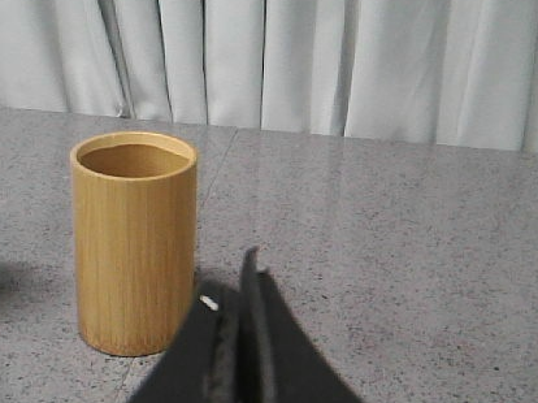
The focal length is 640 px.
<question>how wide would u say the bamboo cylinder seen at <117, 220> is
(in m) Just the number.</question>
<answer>0.077</answer>
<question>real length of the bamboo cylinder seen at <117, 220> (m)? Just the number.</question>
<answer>0.150</answer>
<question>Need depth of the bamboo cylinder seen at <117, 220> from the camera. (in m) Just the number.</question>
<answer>0.386</answer>
